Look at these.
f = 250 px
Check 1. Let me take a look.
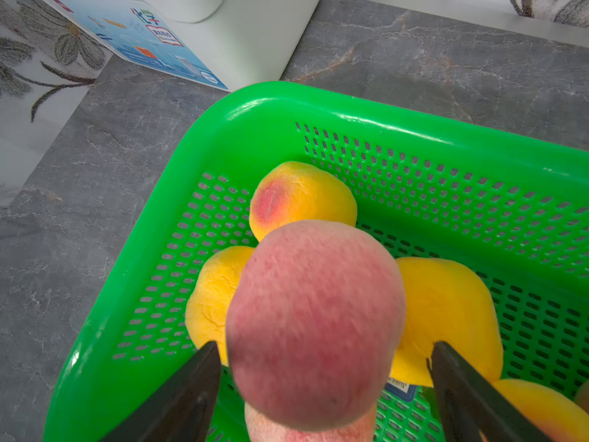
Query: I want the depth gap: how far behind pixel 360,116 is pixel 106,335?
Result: 3.6 cm
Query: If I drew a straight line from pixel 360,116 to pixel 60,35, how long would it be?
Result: 51.4 cm
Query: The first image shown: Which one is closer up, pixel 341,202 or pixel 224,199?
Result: Pixel 341,202
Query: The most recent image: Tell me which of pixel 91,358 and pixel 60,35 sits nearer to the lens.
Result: Pixel 91,358
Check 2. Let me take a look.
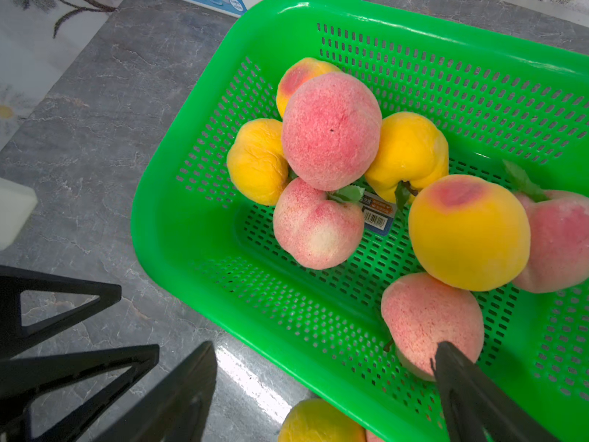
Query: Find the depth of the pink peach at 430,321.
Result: 16.3 cm
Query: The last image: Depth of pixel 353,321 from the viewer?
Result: 23.0 cm
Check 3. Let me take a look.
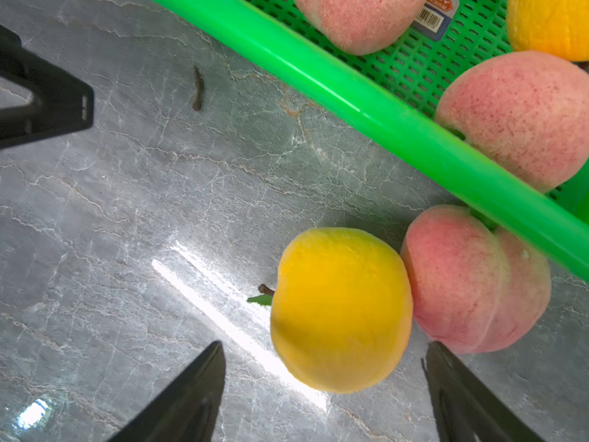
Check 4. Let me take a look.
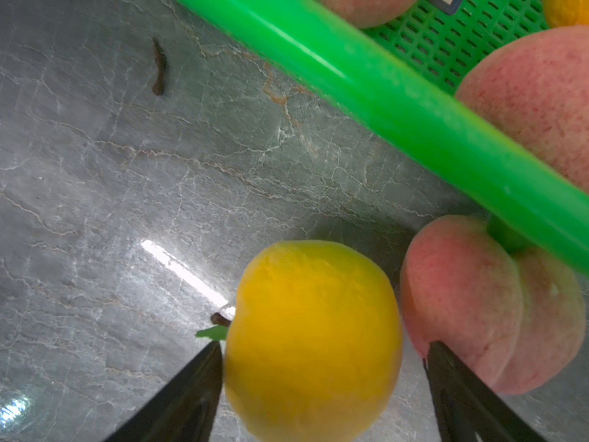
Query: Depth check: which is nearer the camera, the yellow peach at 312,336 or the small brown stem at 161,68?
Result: The yellow peach
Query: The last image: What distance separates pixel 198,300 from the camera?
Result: 15.6 cm
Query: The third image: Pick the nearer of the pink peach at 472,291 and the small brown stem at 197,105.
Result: The pink peach
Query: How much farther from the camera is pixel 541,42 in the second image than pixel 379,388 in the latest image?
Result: 15.9 cm
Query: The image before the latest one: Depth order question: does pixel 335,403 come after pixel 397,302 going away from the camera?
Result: Yes
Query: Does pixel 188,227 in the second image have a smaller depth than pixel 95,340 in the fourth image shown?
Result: No
